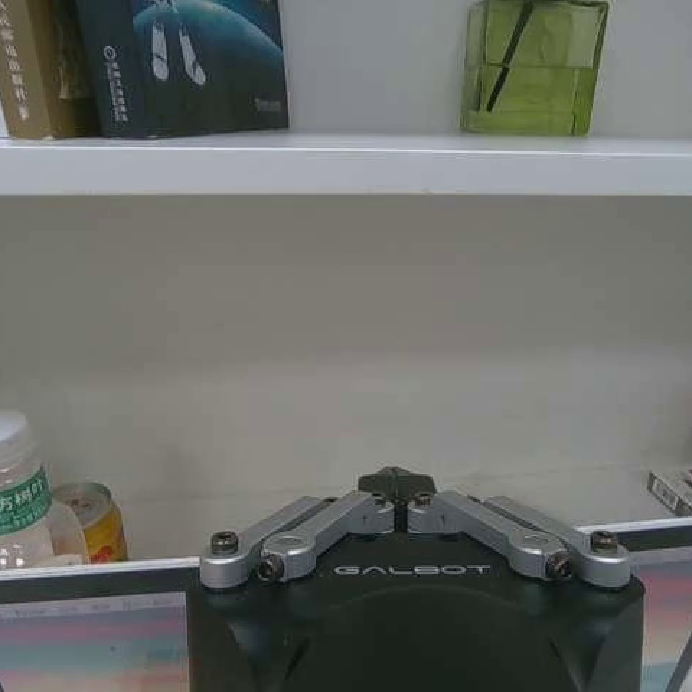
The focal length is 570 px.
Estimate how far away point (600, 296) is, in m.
0.542
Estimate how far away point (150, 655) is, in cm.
21.1
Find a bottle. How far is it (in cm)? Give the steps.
Pixel: (531, 49)
Opposite edges: (466, 62), (597, 70)
Size in the image = √((597 - 466)² + (70 - 62)²) = 131 px
Real size ≈ 9.9 cm
Depth = focal length × real size / size in the image = 570 × 9.9 / 131 = 43.1 cm
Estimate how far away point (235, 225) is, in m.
0.469
